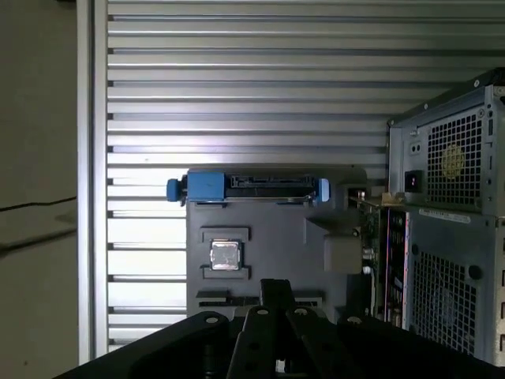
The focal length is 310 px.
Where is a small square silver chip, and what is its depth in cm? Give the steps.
Pixel: (225, 252)
Opposite edges: (210, 255), (240, 255)
Size in pixels = 240 - 210 = 30 px
Physical size: about 3.5 cm
Distance from the camera = focal length * physical size / size in pixels = 310 * 3.5 / 30 = 36.2 cm
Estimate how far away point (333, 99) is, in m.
0.38
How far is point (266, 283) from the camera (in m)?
0.15
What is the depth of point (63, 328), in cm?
118.5
